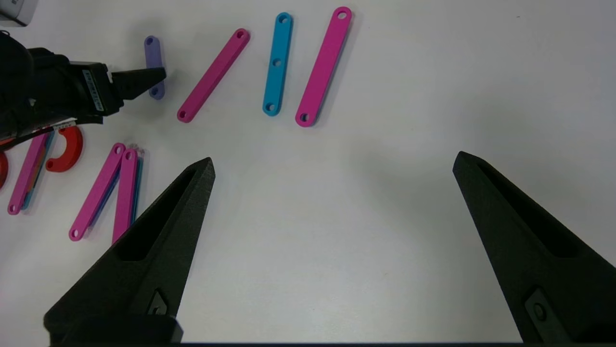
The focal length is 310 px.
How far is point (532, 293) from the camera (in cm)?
8.0
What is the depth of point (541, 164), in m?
0.257
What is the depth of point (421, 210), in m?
0.277
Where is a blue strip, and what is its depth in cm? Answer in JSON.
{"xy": [283, 27], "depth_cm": 34.1}
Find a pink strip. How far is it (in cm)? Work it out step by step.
Location: (227, 56)
Endpoints: (180, 121), (246, 30)
Span in the image = √((246 − 180)² + (121 − 30)²) = 112 px
Real span ≈ 12.8 cm
Depth = focal length × real span ÷ span in the image = 310 × 12.8 ÷ 112 = 35.4 cm
